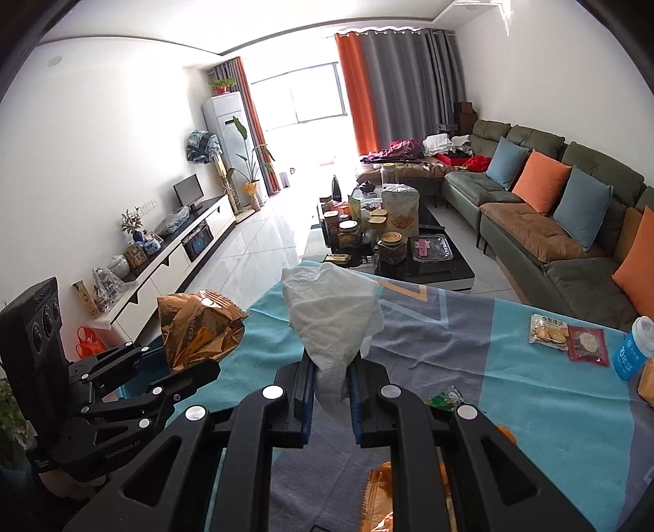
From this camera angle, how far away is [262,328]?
351 millimetres

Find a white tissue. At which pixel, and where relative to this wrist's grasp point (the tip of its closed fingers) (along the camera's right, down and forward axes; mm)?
(333, 319), offset (1, -22, -30)

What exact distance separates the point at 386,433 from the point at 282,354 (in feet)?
0.84

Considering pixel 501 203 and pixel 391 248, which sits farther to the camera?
pixel 501 203

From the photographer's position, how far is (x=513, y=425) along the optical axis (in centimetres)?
17.1

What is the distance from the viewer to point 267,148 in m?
3.14

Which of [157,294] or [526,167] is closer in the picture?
[526,167]

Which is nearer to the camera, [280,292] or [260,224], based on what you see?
[280,292]

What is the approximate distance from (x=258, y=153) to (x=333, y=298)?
3.73 m

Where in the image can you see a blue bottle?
(636, 348)

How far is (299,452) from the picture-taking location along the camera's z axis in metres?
0.20

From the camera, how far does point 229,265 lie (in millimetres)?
2144

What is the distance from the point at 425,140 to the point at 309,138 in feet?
7.58

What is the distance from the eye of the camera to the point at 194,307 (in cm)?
16.8

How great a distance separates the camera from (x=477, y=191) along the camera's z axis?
1.45m

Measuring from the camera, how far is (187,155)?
2.39 m

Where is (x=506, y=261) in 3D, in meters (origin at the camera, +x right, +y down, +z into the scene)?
(1.018, -0.128, 1.180)

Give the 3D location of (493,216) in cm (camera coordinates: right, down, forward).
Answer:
(97.1, -39.8, 121.9)

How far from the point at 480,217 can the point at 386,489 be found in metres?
1.72
